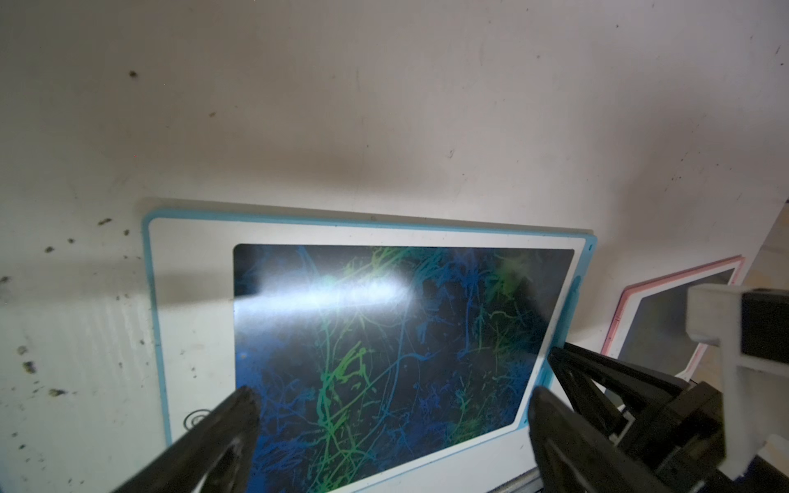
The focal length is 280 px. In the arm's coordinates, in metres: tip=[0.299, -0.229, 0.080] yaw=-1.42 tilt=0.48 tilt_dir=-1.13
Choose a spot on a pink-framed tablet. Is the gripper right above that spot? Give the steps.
Pink-framed tablet: pixel (647, 339)
Spot straight below the gripper: (339, 307)
Gap right in the picture ≈ 0.382 m
Gap up in the picture ≈ -0.142 m
Picture right, in the arm's axes = (cos(yaw), sin(yaw)) = (cos(-1.42), sin(-1.42)) = (0.150, -0.989)
Picture up, in the arm's axes = (-sin(yaw), cos(yaw)) = (0.989, 0.150)
Move = gap right × picture right + gap up × picture up = 0.382 × (0.150, -0.989) + (-0.142) × (0.989, 0.150) = (-0.083, -0.399) m
Goal = tip + move = (0.299, -0.229) + (-0.083, -0.399) = (0.216, -0.628) m
Length of the move = √((-0.083)² + (-0.399)²) = 0.408 m
Lined up (within 0.02 m)? 0.408 ≥ 0.02, so no
